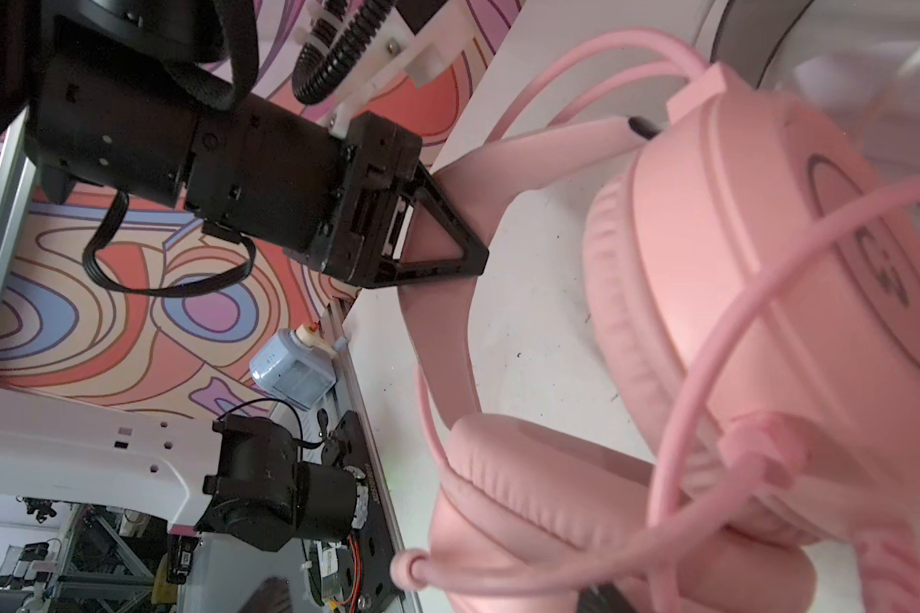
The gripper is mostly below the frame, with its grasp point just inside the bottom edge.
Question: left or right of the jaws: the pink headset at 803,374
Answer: Easy: right.

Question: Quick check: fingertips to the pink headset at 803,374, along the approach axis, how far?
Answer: Close to 1.3 cm.

